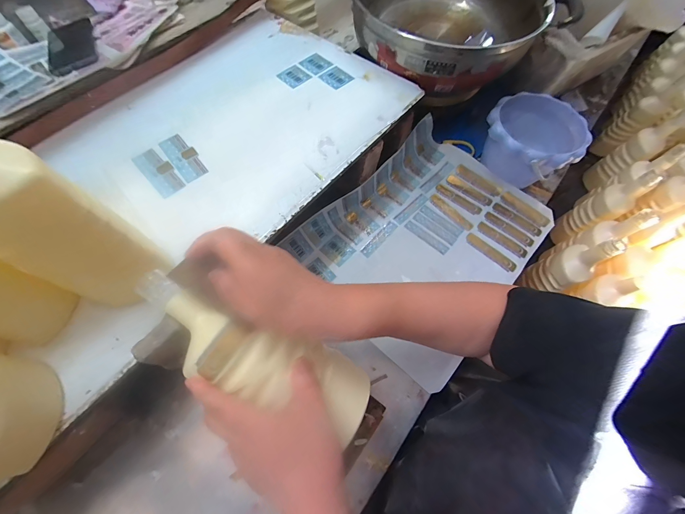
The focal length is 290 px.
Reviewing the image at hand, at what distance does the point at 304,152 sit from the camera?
0.42 m

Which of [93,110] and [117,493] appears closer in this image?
[117,493]

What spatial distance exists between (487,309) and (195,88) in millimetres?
541

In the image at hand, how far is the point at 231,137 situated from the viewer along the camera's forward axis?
17.10 inches

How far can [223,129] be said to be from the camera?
0.44 meters

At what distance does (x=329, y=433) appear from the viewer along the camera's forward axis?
26.0 cm

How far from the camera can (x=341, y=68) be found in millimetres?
501

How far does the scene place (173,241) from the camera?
366 millimetres

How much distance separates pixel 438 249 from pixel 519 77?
448 mm

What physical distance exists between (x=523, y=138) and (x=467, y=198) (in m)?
0.19

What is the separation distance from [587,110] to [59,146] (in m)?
1.03

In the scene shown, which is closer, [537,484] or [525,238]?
[537,484]

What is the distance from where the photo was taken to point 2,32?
496 millimetres

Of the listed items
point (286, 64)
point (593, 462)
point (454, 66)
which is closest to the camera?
point (593, 462)

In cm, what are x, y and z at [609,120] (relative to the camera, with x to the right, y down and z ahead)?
(98.9, -50.3, 108.7)

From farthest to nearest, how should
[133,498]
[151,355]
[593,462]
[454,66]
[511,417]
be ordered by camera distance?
[454,66] → [133,498] → [151,355] → [511,417] → [593,462]

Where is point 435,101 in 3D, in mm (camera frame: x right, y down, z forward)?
(164, -274, 518)

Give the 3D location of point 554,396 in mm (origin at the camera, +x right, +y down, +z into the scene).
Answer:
(167, 110, 232)

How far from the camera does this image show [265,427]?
25.5 cm

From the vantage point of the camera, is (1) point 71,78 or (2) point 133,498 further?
(1) point 71,78

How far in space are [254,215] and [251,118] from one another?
173 millimetres

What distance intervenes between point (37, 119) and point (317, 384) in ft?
1.81

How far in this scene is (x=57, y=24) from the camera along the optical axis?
55.1cm
